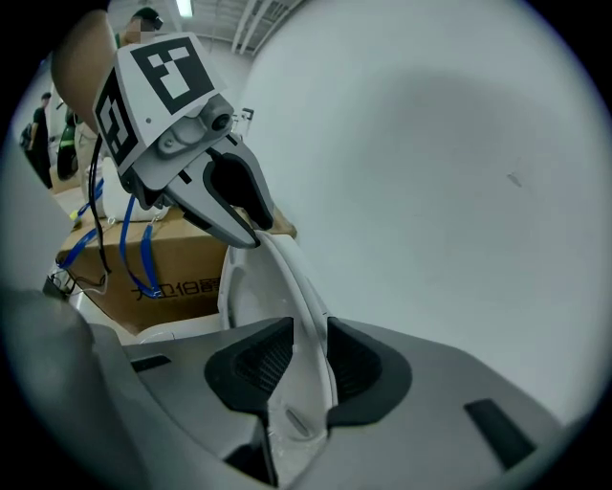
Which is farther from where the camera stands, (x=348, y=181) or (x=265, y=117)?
(x=265, y=117)

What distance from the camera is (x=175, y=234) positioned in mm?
309

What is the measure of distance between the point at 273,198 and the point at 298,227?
0.905 ft

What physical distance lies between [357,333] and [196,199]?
0.151m

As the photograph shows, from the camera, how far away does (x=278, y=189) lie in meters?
0.638

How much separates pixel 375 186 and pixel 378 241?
0.119 meters

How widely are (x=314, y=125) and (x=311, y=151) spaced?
0.101 metres

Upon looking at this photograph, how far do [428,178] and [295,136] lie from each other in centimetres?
52.5

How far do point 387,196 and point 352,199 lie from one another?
89mm

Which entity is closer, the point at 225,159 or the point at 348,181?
the point at 225,159

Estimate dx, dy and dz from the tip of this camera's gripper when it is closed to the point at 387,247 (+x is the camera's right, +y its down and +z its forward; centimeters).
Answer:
(16.8, -5.1, 16.4)

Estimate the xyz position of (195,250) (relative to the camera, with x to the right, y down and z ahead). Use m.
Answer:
(-0.330, 0.012, 0.364)

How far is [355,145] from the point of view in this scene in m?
0.308

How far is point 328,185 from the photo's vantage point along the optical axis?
1.282 feet

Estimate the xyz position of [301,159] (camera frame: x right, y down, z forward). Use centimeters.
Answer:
(-2.3, -31.9, 48.5)

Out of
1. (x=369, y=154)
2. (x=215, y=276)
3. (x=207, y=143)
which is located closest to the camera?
(x=207, y=143)

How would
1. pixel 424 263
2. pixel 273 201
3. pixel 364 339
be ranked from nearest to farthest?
1. pixel 364 339
2. pixel 424 263
3. pixel 273 201

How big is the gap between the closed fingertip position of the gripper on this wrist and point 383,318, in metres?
0.264

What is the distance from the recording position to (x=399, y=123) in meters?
0.215

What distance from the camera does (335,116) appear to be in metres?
0.343

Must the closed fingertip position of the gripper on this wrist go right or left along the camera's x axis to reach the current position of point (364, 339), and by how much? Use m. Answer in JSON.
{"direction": "right", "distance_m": 0.037}

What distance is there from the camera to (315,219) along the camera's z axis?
447mm

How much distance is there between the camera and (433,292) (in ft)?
0.657

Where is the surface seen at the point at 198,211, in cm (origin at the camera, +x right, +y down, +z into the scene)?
(-8.9, -2.9, 9.9)

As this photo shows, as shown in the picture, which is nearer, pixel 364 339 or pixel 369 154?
pixel 364 339

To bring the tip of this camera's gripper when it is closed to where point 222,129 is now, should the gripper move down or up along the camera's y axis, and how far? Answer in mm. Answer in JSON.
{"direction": "up", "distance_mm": 162}

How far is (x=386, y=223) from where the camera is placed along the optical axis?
269 millimetres
